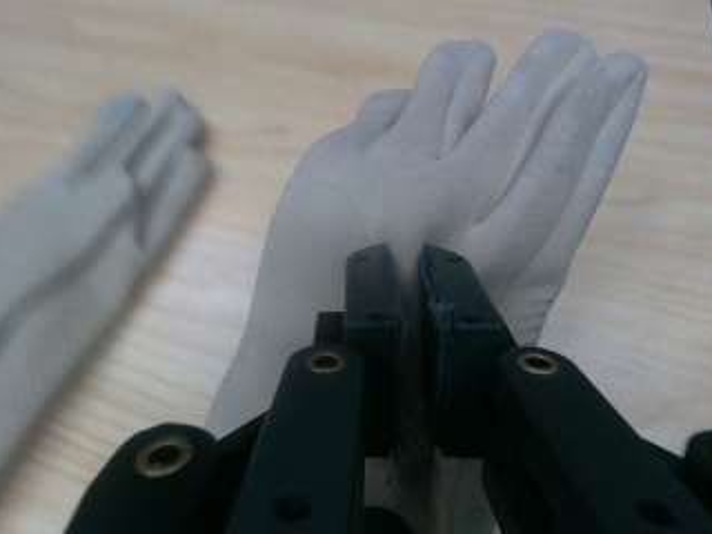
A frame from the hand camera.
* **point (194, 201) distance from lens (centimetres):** 22.6
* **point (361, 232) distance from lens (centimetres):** 13.5
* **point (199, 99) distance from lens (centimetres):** 26.5
